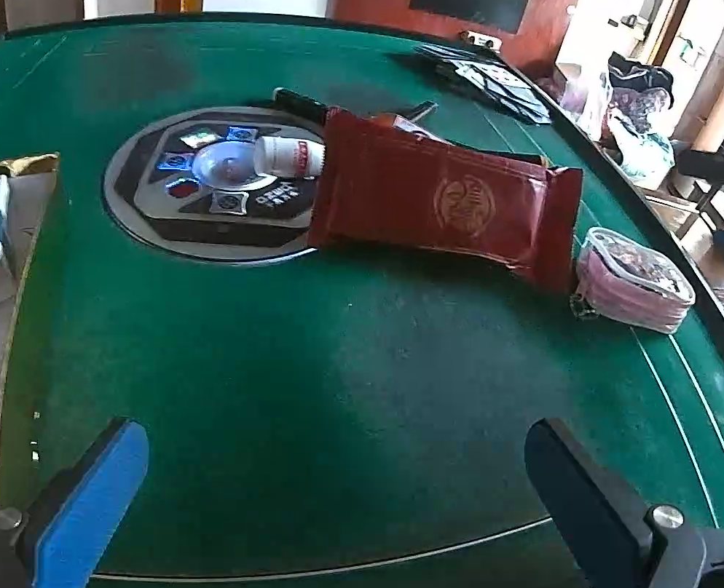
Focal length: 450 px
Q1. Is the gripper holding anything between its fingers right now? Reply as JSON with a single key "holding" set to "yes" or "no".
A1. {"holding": "no"}

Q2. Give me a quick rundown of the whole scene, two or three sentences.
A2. A two-fingered gripper is over a green table with a round grey panel set into it. A dark red packet, a small white bottle and a clear-topped pink case sit on the table, with a pile of flat items near the far edge. Behind it there's a reddish-brown panel and some bags in a bright area on the right.

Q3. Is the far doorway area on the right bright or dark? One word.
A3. Bright

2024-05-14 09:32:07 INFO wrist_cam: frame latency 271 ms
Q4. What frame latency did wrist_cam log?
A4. The wrist_cam logged a frame latency of 271 ms.

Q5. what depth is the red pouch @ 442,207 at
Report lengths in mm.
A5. I'd estimate 255 mm.

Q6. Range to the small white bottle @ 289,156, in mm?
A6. 288 mm.

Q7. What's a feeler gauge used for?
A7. Measuring small gaps

